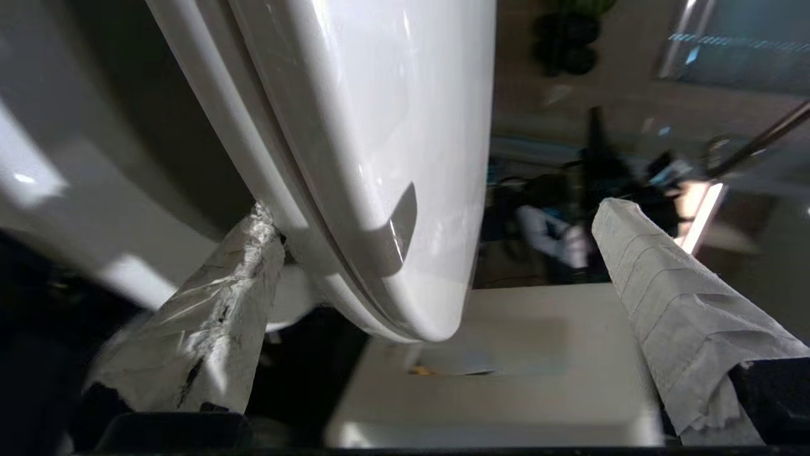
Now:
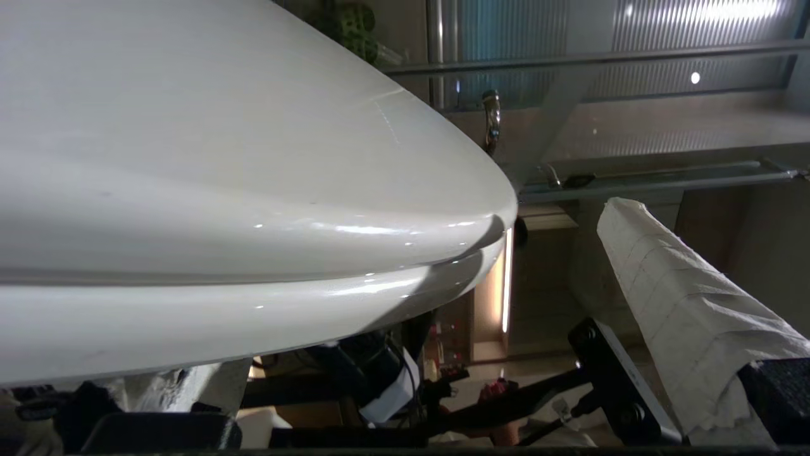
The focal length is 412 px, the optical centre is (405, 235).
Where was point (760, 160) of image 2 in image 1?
out of view
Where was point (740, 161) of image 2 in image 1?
out of view
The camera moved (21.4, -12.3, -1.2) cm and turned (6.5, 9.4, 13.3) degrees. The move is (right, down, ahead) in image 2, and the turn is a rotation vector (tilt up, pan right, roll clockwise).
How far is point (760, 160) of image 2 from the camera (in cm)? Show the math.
In image 1: out of view, so can't triangulate
Depth ≈ 122.4 cm
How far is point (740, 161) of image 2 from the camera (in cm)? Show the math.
In image 1: out of view, so can't triangulate
Depth ≈ 122.9 cm
